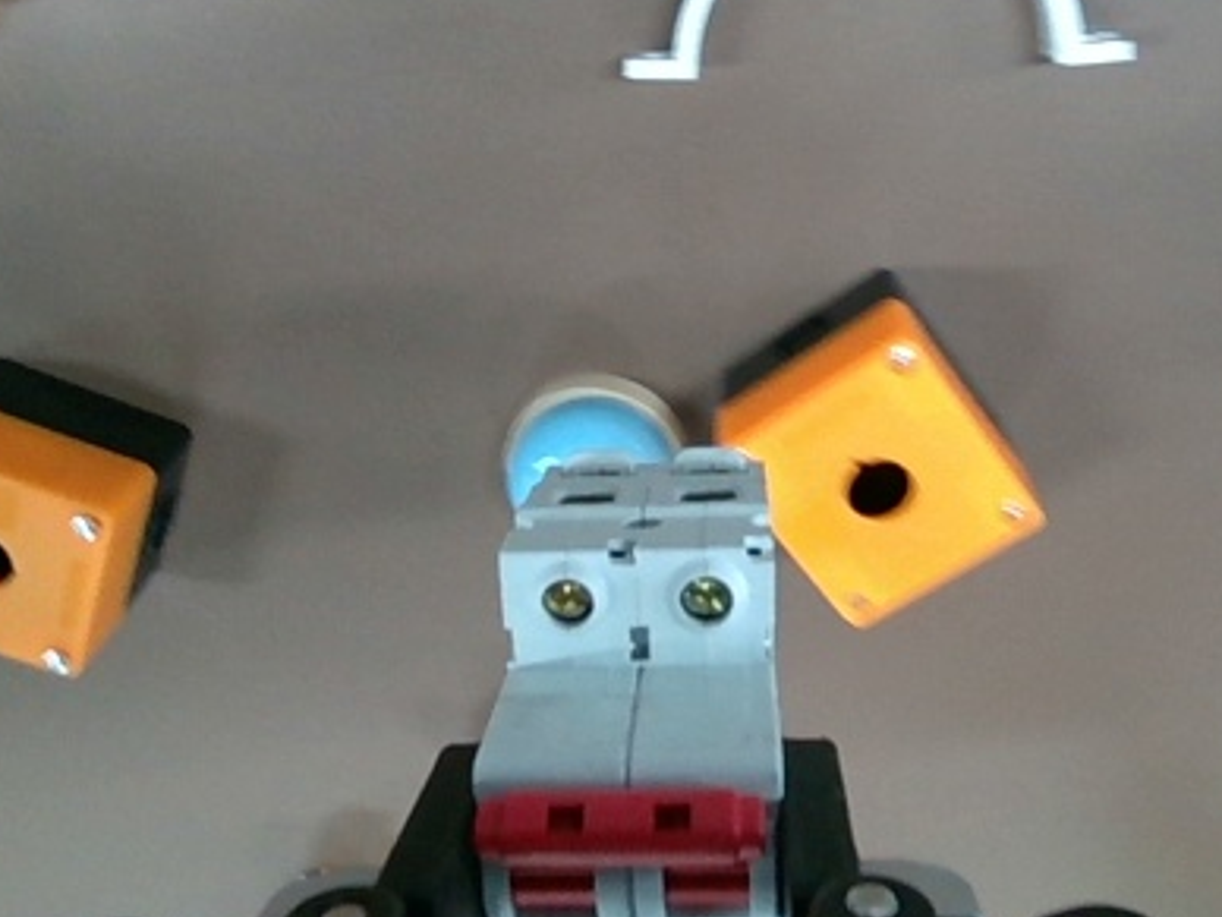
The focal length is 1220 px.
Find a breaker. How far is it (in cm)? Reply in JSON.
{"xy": [628, 783], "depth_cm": 13.9}
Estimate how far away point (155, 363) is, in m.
0.438
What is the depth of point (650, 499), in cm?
17.6
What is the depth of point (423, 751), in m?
0.508
